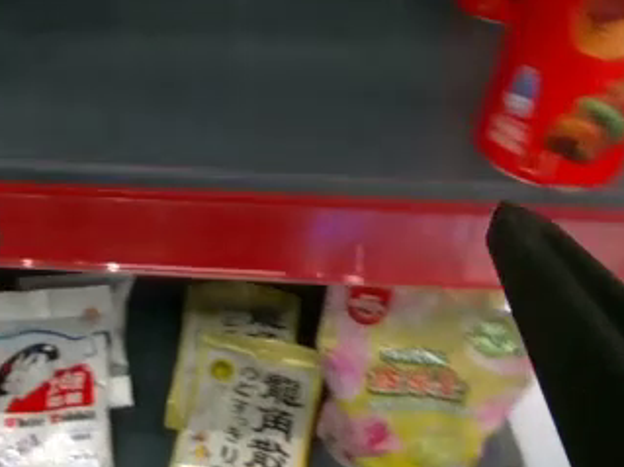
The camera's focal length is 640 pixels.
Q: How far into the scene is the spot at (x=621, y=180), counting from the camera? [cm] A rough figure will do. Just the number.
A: 31
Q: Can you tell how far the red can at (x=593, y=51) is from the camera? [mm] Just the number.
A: 260
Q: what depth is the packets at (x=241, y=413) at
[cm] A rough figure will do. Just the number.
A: 64
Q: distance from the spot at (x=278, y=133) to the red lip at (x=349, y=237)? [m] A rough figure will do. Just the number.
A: 0.06
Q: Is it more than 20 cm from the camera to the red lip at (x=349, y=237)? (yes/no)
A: yes
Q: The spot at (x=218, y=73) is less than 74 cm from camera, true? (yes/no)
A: yes
